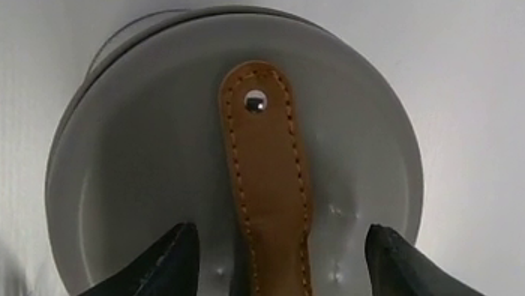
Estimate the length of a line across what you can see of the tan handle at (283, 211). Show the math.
Physical size ≈ 1.9 cm
Edges: (237, 213), (310, 210)
Size in the image = √((310 - 237)² + (213 - 210)²) = 73 px
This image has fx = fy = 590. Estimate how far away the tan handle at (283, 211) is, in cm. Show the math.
Depth = focal length · physical size / size in the image = 590 · 1.9 / 73 = 15.4 cm
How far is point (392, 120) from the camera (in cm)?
16.6
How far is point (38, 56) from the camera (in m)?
0.28
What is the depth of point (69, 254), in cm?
15.4
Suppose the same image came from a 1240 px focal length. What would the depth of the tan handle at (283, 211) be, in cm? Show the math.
Depth = focal length · physical size / size in the image = 1240 · 1.9 / 73 = 32.3 cm
